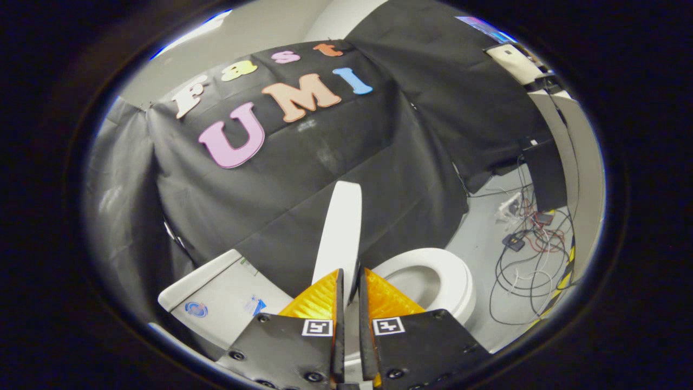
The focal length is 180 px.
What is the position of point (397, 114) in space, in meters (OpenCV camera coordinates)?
(0.284, -0.612, 0.922)

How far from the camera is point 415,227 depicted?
0.865 m

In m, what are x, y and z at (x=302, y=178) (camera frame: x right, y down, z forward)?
(-0.205, -0.119, 0.746)

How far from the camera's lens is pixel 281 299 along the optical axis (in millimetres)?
412

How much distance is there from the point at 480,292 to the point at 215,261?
868 mm

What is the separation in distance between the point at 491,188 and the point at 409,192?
2.131 feet

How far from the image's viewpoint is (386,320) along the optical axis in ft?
0.214

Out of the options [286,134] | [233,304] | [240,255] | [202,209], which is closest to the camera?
[233,304]

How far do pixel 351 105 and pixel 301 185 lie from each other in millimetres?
564

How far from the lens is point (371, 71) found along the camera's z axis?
885mm

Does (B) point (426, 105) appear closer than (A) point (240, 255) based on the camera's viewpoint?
No

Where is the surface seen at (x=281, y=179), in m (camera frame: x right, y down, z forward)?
(-0.293, -0.112, 0.717)

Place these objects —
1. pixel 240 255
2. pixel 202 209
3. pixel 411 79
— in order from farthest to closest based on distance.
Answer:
pixel 411 79, pixel 202 209, pixel 240 255

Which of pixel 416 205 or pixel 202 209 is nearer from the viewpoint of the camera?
pixel 202 209

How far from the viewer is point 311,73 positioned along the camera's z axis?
755 millimetres

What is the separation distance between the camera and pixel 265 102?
0.667 meters

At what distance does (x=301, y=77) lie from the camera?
2.392ft

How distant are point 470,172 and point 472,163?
0.241 feet

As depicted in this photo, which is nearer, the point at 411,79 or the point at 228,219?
the point at 228,219

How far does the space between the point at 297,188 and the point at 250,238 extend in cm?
31.9

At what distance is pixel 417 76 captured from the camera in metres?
0.802

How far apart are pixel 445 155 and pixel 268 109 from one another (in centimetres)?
106.6

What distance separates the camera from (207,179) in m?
0.591
